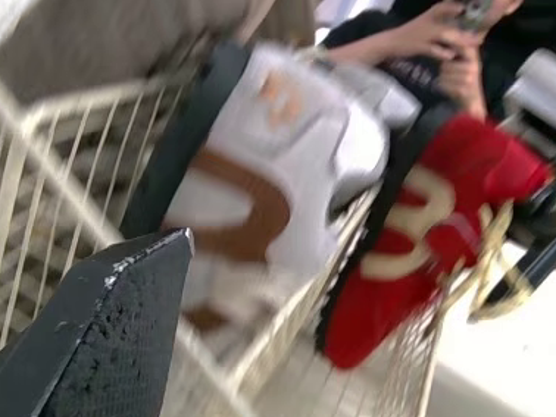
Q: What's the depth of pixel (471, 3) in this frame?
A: 106.0cm
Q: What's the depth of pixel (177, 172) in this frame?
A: 16.7cm
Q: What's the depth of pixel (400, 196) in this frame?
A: 27.4cm
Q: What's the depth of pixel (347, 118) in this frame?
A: 17.6cm
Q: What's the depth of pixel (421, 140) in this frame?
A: 27.3cm
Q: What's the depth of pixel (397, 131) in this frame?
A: 28.2cm
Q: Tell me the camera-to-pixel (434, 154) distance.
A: 26.7cm
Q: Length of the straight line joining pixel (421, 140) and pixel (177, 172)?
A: 14.5cm
